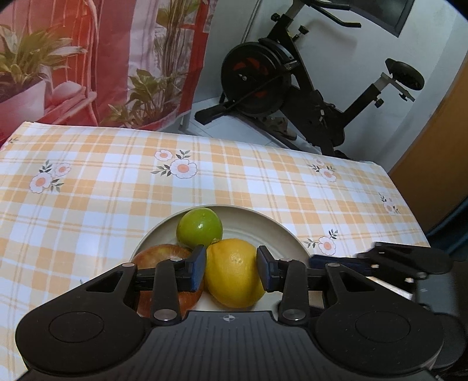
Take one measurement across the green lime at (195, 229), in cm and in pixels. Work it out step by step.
Actual size ≈ 4.4 cm
Edge pixels: (178, 241), (218, 216)
Size in pixels = √((218 - 178)² + (241 - 216)²) = 47 px
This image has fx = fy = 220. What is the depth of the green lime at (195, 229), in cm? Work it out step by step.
Distance from the camera = focal length × actual size / size in pixels = 220 × 4.4 / 47 = 20.6 cm
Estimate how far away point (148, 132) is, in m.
0.345
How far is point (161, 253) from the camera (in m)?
0.156
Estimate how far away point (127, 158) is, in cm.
28.6
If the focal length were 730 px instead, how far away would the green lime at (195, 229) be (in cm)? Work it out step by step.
Distance from the camera = focal length × actual size / size in pixels = 730 × 4.4 / 47 = 68.3 cm
